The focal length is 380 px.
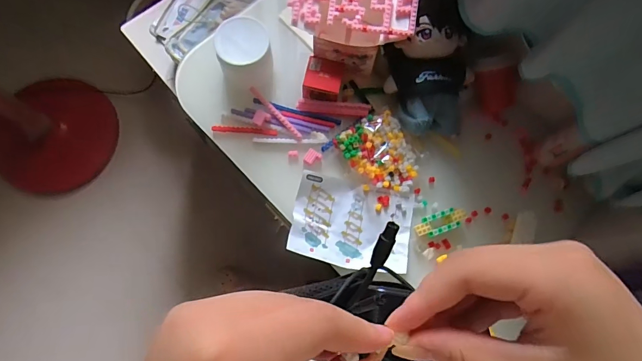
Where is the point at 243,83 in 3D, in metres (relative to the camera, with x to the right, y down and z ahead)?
(-0.115, -0.144, 0.565)

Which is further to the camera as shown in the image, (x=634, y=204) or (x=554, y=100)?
(x=554, y=100)

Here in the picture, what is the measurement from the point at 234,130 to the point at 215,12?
0.34m

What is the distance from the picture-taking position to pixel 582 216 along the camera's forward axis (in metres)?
0.52

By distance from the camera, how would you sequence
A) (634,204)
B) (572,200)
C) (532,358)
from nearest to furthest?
(532,358) → (634,204) → (572,200)

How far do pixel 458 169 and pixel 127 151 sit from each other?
3.836ft

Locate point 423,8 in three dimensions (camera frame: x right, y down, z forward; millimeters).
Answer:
(135, -227, 502)

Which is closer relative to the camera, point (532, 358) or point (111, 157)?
point (532, 358)

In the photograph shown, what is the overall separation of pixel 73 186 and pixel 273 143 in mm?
1083

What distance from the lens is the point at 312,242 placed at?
0.52 meters

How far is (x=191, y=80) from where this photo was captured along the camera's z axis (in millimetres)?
581

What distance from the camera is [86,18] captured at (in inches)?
52.15

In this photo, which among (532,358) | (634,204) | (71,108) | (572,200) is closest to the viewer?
(532,358)

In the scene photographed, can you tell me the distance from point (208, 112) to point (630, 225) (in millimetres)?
586

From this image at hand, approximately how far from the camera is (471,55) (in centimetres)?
54.7

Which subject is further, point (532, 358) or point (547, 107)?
point (547, 107)

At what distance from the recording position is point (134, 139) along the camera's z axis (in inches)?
52.33

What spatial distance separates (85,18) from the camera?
1.32 metres

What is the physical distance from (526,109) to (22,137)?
142.7 centimetres

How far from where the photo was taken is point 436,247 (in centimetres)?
53.9

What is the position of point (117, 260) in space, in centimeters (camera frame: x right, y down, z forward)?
(-72.8, 28.7, 135.7)

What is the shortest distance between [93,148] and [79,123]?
0.09 m

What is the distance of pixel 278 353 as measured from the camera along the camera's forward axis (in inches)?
5.27
